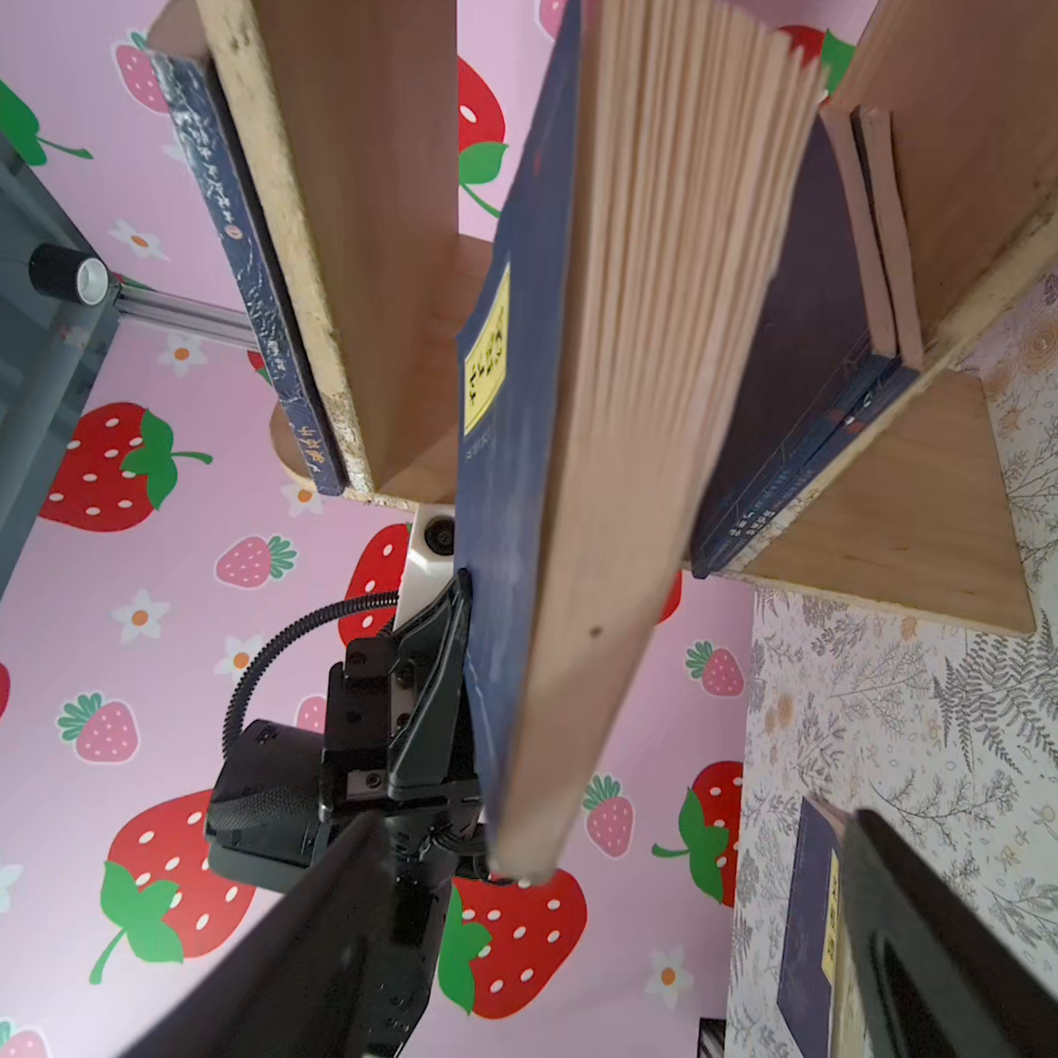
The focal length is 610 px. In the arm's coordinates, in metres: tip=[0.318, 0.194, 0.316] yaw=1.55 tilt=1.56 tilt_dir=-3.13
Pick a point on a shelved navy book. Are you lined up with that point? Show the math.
Shelved navy book: pixel (817, 385)
Going straight down, the gripper lands: right of the picture
Error right in the picture ≈ 0.036 m (measured in the arm's xy plane; from this camera angle, the point appears left of the landing spot)
Error up in the picture ≈ 0.168 m
Picture right, in the arm's axes = (cos(yaw), sin(yaw)) = (cos(1.55), sin(1.55)) = (0.021, 1.000)
Picture up, in the arm's axes = (-sin(yaw), cos(yaw)) = (-1.000, 0.021)
Move = error right · picture right + error up · picture up = 0.036 · (0.021, 1.000) + 0.168 · (-1.000, 0.021) = (-0.167, 0.040) m
New position = tip + move = (0.318, 0.194) + (-0.167, 0.040) = (0.151, 0.234) m
Length of the move = √((-0.167)² + 0.040²) = 0.172 m
Lined up (within 0.02 m)? 0.172 ≥ 0.02, so no
